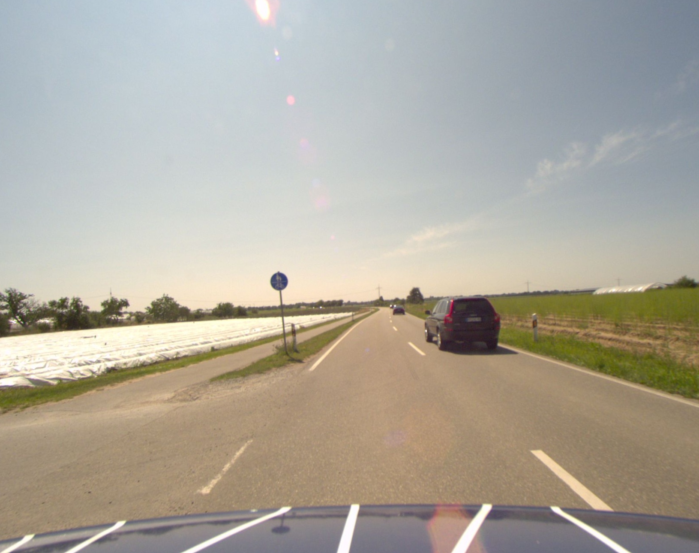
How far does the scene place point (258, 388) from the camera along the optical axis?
8.66 m

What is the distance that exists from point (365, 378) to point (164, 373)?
7.30m

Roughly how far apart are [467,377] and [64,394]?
9942mm

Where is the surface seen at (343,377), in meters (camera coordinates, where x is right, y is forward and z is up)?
(-0.12, 9.06, -2.40)

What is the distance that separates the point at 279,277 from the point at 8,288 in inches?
3345

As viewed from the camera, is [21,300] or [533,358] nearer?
[533,358]

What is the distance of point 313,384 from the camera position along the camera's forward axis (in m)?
8.31

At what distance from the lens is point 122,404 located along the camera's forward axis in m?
7.88

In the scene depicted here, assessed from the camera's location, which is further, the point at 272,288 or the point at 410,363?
the point at 272,288

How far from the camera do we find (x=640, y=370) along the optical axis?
7.60m

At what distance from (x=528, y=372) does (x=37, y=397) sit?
467 inches

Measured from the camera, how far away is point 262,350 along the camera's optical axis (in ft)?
60.7

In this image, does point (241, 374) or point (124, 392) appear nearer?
point (124, 392)

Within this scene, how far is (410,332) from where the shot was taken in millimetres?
22364

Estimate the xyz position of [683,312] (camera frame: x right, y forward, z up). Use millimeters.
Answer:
(13813, 15802, -1499)

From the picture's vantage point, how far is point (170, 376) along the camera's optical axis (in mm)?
11666

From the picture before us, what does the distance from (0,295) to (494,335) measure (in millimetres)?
91324

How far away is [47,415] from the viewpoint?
7455mm

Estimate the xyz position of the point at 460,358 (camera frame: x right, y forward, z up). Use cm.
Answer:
(300, 1024, -221)

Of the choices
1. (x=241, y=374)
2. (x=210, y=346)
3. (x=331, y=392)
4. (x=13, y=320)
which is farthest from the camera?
(x=13, y=320)

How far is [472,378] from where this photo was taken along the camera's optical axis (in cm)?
845

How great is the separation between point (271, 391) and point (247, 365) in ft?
18.8

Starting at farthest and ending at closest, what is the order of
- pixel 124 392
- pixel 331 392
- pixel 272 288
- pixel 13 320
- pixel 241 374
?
pixel 13 320 → pixel 272 288 → pixel 241 374 → pixel 124 392 → pixel 331 392
